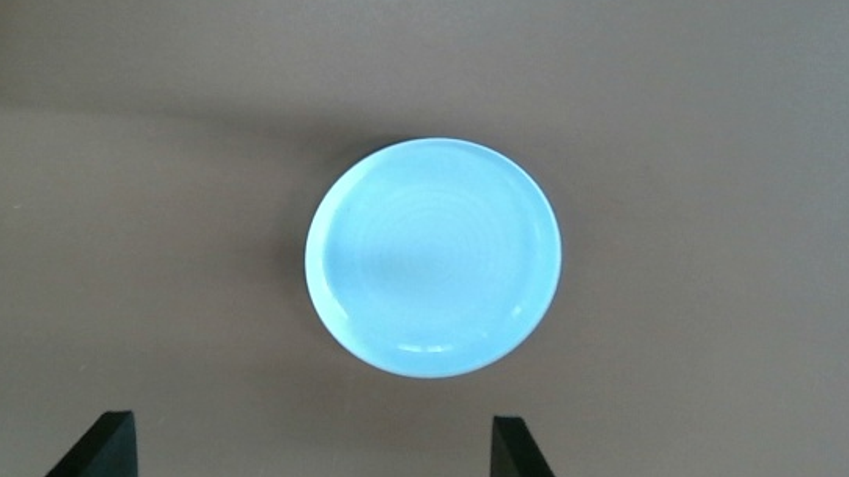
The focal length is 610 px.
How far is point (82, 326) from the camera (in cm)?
47.6
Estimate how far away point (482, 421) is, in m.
0.497
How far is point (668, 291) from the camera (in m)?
0.463
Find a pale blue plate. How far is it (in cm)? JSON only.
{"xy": [435, 247], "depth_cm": 45.1}
